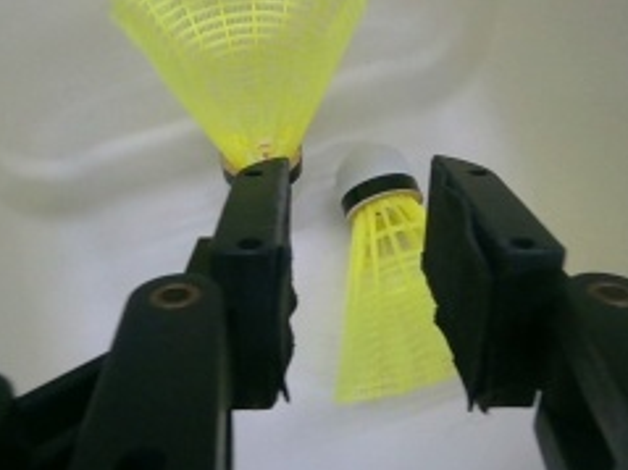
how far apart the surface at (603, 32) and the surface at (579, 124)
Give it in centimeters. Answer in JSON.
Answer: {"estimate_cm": 4.0}
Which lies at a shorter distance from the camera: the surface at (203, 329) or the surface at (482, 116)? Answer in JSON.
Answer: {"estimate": "surface at (203, 329)"}
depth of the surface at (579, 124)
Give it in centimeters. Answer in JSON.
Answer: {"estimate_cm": 22.2}
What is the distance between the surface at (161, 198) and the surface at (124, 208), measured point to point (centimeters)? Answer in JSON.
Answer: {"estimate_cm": 1.3}
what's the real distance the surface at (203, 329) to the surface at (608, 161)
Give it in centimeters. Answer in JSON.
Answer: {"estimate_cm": 20.2}
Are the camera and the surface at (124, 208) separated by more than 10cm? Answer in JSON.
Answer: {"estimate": true}
